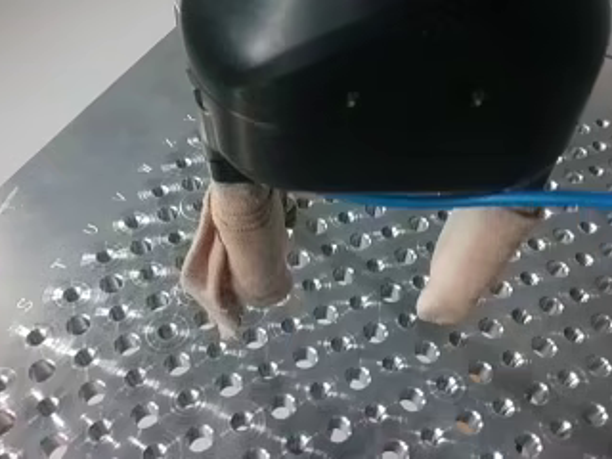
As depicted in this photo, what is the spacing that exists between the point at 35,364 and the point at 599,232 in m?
0.23

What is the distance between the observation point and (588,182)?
0.27m

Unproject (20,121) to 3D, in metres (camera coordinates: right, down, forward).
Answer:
(-0.137, -0.052, 0.287)

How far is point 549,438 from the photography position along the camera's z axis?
0.627 feet

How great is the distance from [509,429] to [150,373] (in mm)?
125

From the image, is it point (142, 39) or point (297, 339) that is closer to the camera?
point (297, 339)

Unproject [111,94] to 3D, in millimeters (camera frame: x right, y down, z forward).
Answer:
(-98, -68, 302)

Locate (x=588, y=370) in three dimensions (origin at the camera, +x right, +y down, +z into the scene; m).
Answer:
(0.104, 0.052, 0.209)

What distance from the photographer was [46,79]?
0.31 m

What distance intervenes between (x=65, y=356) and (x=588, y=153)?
0.25 m

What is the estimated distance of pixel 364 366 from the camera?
0.21 metres

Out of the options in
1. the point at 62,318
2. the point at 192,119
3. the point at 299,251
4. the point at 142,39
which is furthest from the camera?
the point at 142,39

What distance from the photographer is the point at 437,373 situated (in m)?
0.21

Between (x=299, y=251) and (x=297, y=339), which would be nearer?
(x=297, y=339)

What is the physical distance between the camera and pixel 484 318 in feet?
0.73

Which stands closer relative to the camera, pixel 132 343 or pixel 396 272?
pixel 132 343

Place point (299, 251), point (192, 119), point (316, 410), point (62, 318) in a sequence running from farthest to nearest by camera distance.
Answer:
point (192, 119) > point (299, 251) > point (62, 318) > point (316, 410)

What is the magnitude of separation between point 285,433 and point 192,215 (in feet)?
0.34

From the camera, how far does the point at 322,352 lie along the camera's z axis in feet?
0.69

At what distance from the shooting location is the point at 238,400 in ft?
0.65

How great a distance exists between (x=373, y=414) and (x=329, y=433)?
0.66 inches

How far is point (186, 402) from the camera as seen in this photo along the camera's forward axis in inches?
7.75

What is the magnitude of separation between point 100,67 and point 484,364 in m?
0.25
